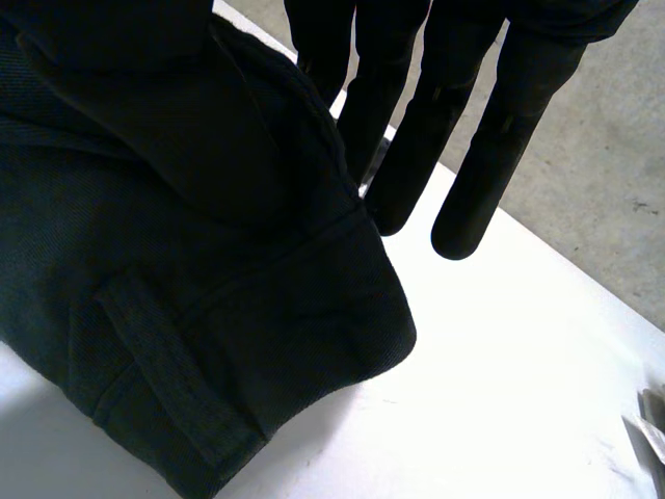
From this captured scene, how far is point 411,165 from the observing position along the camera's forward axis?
135 mm

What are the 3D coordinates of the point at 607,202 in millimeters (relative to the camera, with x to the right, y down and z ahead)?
(362, -57, 527)

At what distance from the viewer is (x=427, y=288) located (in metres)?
0.280

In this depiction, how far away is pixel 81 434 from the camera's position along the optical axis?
11.6 centimetres

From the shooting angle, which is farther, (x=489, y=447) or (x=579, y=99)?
(x=579, y=99)

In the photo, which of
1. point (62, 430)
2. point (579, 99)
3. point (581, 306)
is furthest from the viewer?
point (579, 99)

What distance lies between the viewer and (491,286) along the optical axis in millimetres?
340

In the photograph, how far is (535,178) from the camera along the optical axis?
0.557 meters

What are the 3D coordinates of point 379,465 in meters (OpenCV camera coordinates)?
(0.019, 0.084, 0.156)

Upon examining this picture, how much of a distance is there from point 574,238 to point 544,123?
0.161 meters

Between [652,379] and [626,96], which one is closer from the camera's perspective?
[652,379]

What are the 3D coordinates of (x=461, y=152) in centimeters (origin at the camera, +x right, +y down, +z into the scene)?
(19.2, -13.5, 58.9)

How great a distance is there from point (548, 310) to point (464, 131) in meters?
0.305

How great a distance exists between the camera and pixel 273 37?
668 mm

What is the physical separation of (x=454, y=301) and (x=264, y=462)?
187mm

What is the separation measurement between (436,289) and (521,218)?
36.0cm

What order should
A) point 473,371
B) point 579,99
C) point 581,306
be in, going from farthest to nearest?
point 579,99
point 581,306
point 473,371

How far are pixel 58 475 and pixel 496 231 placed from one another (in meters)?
0.466

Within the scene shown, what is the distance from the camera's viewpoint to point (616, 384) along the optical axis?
0.321m

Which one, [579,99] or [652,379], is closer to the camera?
[652,379]

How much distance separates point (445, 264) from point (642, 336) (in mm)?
319

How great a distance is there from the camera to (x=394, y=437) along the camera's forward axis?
169 millimetres

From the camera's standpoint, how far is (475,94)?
0.558 metres
